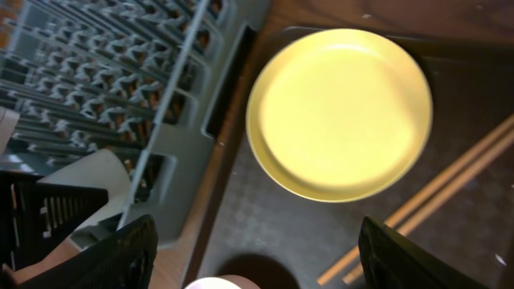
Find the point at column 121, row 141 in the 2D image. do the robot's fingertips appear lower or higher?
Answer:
lower
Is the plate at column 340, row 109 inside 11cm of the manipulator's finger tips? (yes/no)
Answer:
no
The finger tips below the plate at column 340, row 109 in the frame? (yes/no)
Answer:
yes
